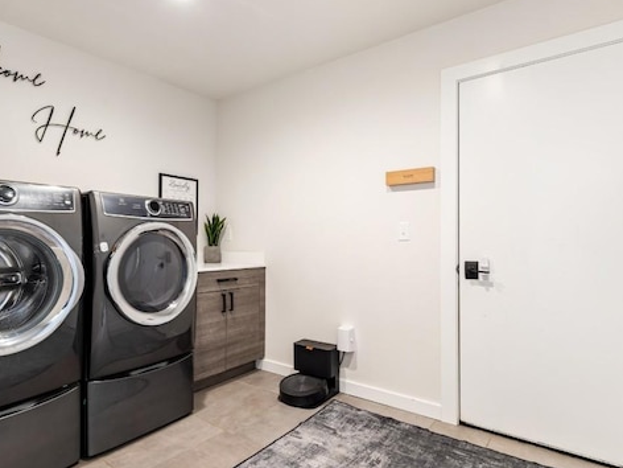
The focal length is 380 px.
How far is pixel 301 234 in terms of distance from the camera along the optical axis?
3002 mm

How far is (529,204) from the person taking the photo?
2180 millimetres

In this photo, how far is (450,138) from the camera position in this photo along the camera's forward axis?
2391mm

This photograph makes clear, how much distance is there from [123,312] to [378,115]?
6.66 ft

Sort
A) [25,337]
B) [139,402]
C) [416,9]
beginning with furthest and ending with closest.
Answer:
[416,9] → [139,402] → [25,337]

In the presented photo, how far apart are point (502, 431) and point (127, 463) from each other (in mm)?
2015

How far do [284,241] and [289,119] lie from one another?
0.99 m

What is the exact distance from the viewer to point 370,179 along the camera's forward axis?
2.69 m

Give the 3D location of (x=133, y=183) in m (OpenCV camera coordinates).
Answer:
(-1.40, -0.40, 2.87)

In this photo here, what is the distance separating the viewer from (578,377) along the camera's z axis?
6.71 feet

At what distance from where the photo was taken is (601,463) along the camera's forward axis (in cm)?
198

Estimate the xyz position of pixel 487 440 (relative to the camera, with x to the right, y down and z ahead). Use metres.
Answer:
(0.95, 1.13, 2.16)

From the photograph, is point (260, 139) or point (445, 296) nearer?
point (445, 296)

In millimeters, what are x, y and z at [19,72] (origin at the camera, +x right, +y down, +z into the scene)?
(-1827, -1010, 2215)

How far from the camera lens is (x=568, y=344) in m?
2.07

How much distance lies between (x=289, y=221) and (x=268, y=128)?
32.5 inches

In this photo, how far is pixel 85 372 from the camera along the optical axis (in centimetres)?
174

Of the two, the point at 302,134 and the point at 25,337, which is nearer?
the point at 25,337

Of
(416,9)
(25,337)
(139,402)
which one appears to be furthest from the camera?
(416,9)

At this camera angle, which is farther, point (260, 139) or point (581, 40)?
point (260, 139)

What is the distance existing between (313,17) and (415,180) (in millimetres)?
1158

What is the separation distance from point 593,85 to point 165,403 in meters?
2.80

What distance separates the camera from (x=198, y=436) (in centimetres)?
203
